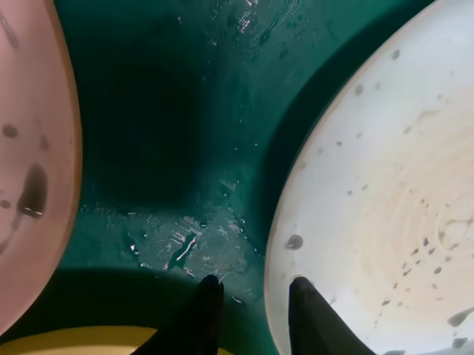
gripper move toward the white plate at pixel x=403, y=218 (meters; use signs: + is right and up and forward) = 0.059, 0.002, 0.036
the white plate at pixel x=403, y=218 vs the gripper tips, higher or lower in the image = higher
